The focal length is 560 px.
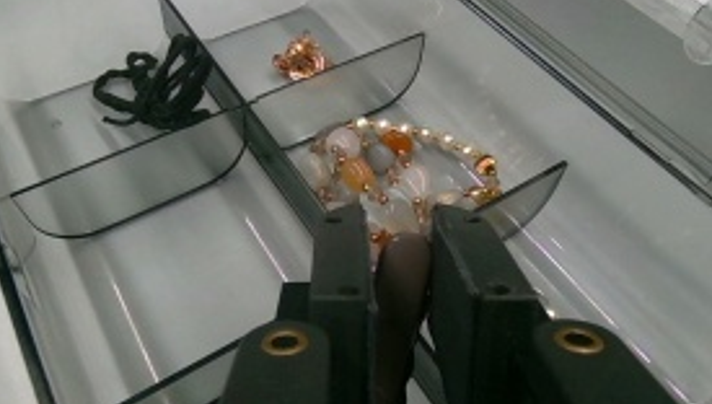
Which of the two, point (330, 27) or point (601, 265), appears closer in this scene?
point (601, 265)

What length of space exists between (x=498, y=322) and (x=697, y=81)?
176 mm

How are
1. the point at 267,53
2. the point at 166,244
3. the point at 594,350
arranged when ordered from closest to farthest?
the point at 594,350 → the point at 166,244 → the point at 267,53

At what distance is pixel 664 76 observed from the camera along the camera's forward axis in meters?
0.202

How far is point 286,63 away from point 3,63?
0.272 ft

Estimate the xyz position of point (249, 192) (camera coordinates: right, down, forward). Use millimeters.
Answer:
(-30, -3, 158)

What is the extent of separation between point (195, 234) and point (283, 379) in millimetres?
98

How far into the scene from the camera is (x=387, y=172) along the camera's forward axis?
15.9 cm

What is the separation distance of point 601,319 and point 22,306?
0.128 metres

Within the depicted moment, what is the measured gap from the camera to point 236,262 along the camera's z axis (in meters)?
0.146

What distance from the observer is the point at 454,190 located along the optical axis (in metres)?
0.158

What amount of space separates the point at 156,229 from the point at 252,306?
36mm

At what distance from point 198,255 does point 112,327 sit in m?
0.027

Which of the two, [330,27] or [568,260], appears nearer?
[568,260]

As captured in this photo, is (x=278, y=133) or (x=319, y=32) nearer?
(x=278, y=133)

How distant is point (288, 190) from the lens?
0.149 metres

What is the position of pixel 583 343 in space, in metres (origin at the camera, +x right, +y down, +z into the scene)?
(0.026, 0.016, 0.065)

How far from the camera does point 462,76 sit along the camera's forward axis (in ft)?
0.552

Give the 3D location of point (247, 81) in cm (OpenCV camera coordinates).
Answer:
(-3.6, -4.0, 18.8)

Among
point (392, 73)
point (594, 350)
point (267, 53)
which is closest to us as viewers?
point (594, 350)

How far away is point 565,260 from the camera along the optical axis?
0.498ft

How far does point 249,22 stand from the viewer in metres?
0.203

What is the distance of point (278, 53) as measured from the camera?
196mm
